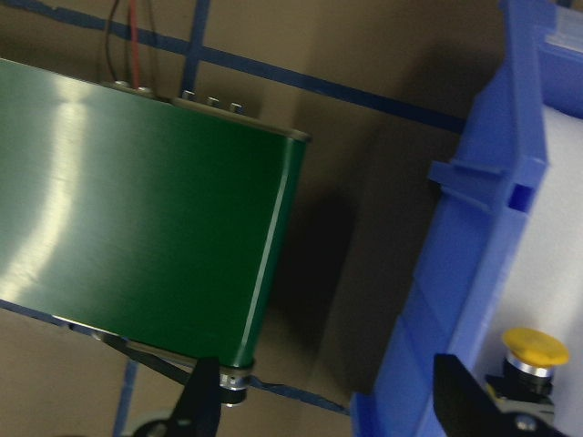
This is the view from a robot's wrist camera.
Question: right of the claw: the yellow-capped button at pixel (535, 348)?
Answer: yes

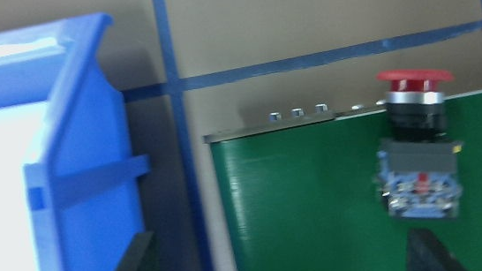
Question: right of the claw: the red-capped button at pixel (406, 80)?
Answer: yes

